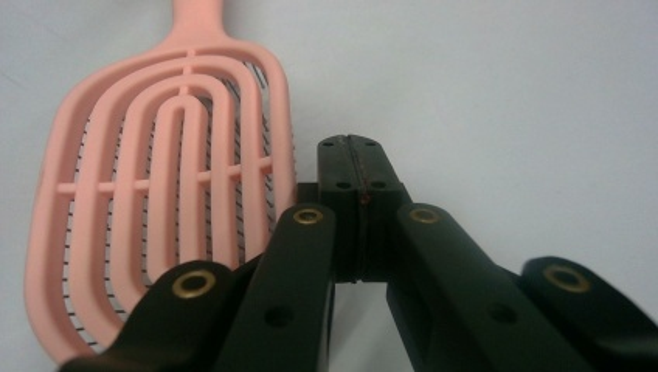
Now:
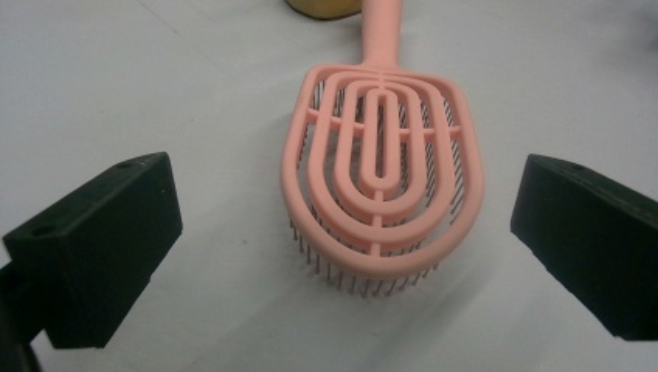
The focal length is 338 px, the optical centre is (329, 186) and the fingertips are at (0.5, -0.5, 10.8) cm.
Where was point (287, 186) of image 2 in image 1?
[39, 332]
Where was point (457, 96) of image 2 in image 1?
[273, 89]
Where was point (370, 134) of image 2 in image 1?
[154, 195]
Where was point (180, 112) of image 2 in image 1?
out of view
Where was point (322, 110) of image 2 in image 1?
[81, 179]
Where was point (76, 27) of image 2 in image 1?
out of view
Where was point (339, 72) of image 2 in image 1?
[120, 79]
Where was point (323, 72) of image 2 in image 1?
[91, 92]
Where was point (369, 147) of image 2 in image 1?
[154, 221]
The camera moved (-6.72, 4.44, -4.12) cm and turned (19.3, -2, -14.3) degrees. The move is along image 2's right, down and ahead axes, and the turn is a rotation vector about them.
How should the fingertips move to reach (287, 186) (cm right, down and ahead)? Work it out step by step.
Match in image 1: (39, 332)
Lens distortion: small
Corrected for the turn = (39, 332) rotated by (-19.3, 2, 14.3) degrees = (-39, 389)
Parallax in x = -39 − 287 = -326 px
Pixels from centre = -39 − 329 = -368 px
Depth = (focal length × move right − pixels from centre × move ahead) / parallax = (338 × (-6.72) − (-368) × (-4.12)) / (-326) = (-2271.36 − 1516.16) / (-326) = -3787.52 / (-326) = 11.6 cm
Right of the camera = (x − centre x) × depth / focal length = (287 − 329) × 11.6 / 338 = -1.4 cm
Down from the camera = (y − centre y) × depth / focal length = (186 − 186) × 11.6 / 338 = 0.0 cm
Offset = (right, down, depth) − fingertips = (-1.4, 0.0, 11.6) − (0.5, -0.5, 10.8) = (-1.9, 0.5, 0.8) cm
Between the fingers? maybe
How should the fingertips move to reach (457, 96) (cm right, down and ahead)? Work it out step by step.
Match in image 1: (273, 89)
Lens distortion: small
Corrected for the turn = (273, 89) rotated by (-19.3, 2, 14.3) degrees = (298, 196)
Parallax in x = 298 − 457 = -159 px
Pixels from centre = 298 − 329 = -31 px
Depth = (focal length × move right − pixels from centre × move ahead) / parallax = (338 × (-6.72) − (-31) × (-4.12)) / (-159) = (-2271.36 − 127.72) / (-159) = -2399.08 / (-159) = 15.1 cm
Right of the camera = (x − centre x) × depth / focal length = (457 − 329) × 15.1 / 338 = 5.7 cm
Down from the camera = (y − centre y) × depth / focal length = (96 − 186) × 15.1 / 338 = -4.0 cm
Offset = (right, down, depth) − fingertips = (5.7, -4.0, 15.1) − (0.5, -0.5, 10.8) = (5.2, -3.5, 4.3) cm
Between the fingers? no
